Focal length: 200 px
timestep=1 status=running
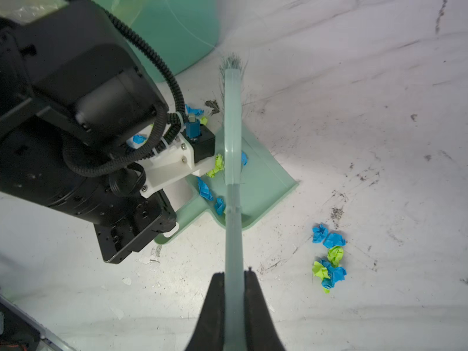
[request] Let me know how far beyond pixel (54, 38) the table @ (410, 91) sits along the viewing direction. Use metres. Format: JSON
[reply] {"estimate_m": 0.194}
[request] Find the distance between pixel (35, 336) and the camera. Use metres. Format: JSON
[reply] {"estimate_m": 0.341}
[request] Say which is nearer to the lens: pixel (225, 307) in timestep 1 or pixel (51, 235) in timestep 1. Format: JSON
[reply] {"estimate": "pixel (225, 307) in timestep 1"}
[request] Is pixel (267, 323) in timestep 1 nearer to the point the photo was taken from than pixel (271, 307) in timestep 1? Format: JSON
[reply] {"estimate": true}
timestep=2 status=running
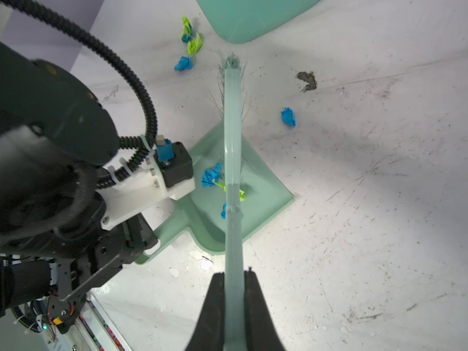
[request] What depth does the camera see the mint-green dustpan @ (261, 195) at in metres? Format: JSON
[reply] {"estimate_m": 0.259}
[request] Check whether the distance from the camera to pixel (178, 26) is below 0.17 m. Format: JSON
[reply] {"estimate": false}
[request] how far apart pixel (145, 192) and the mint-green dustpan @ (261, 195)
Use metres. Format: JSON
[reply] {"estimate_m": 0.140}
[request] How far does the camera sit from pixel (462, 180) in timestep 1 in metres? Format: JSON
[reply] {"estimate_m": 0.258}
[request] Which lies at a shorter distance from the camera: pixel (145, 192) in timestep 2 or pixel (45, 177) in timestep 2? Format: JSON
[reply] {"estimate": "pixel (45, 177) in timestep 2"}
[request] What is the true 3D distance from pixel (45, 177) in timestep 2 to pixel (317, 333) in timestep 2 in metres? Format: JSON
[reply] {"estimate_m": 0.269}
